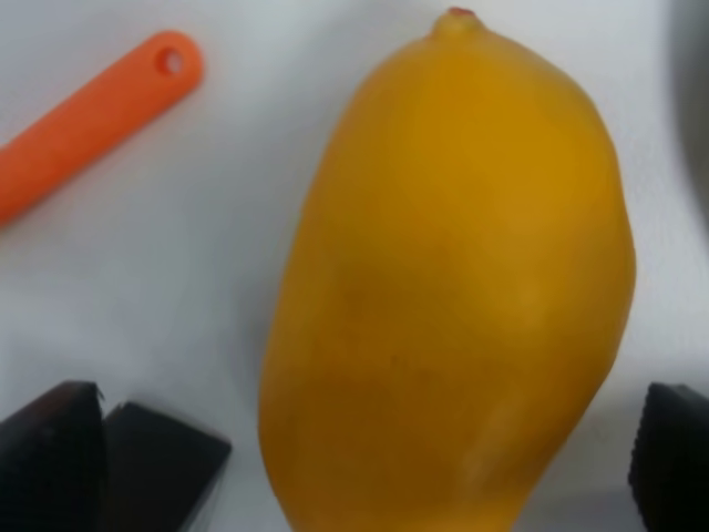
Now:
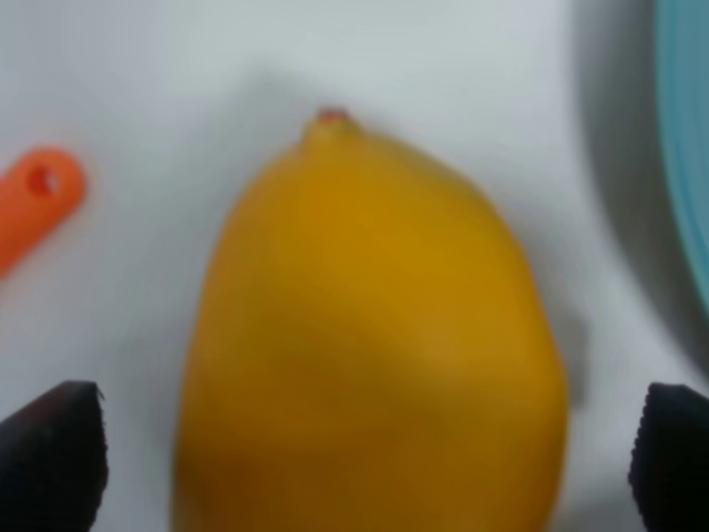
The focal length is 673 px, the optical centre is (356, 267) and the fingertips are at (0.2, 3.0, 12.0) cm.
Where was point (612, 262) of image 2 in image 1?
[679, 187]
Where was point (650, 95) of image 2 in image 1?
out of view
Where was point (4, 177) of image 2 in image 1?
[135, 53]
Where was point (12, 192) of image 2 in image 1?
[139, 67]
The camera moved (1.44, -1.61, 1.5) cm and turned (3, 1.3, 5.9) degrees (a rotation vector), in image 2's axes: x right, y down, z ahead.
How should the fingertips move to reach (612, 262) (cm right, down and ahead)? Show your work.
In image 1: (679, 187)
Lens distortion: small
Corrected for the turn = (679, 187) rotated by (-3, -1.3, -5.9) degrees = (651, 192)
Shift in y = 192 - 262 = -70 px
Pixels from centre = 192 - 267 = -75 px
Depth = (focal length * move down - pixels from centre * move ahead) / shift = (673 * (-1.61) - (-75) * 1.5) / (-70) = (-1083.53 - (-112.5)) / (-70) = -971.03 / (-70) = 13.9 cm
Right of the camera = (x - centre x) * depth / focal length = (612 - 356) * 13.9 / 673 = 5.3 cm
Down from the camera = (y - centre y) * depth / focal length = (262 - 267) * 13.9 / 673 = -0.1 cm
From the fingertips = (right, down, depth) - fingertips = (5.3, -0.1, 13.9) - (0.2, 3.0, 12.0) = (5.1, -3.1, 1.9) cm
Is that point where the fingertips would close? no
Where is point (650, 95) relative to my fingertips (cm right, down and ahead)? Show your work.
In image 1: out of view, so can't triangulate
Estimated depth ≈ 13.1 cm
Right of the camera = (x - centre x) * depth / focal length = (650 - 356) * 13.1 / 673 = 5.7 cm
Down from the camera = (y - centre y) * depth / focal length = (95 - 267) * 13.1 / 673 = -3.3 cm
From the fingertips = (right, down, depth) - fingertips = (5.7, -3.3, 13.1) - (0.2, 3.0, 12.0) = (5.5, -6.3, 1.1) cm
Is that point where the fingertips would close? no
